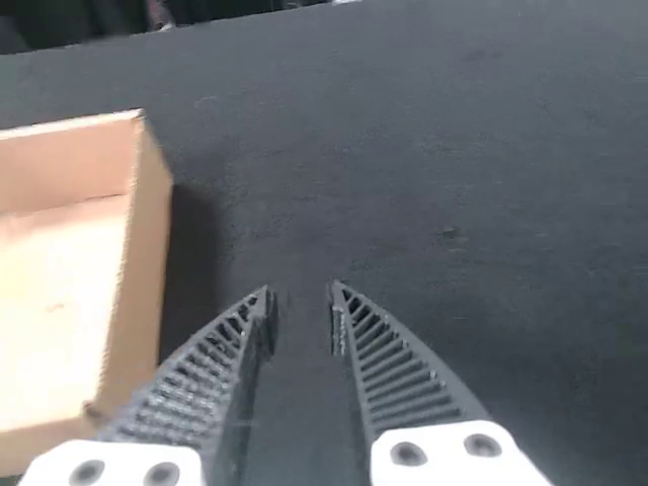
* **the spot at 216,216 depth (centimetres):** 26.3
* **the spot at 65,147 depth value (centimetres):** 24.8
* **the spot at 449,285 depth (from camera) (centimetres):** 22.2
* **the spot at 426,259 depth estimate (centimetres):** 23.1
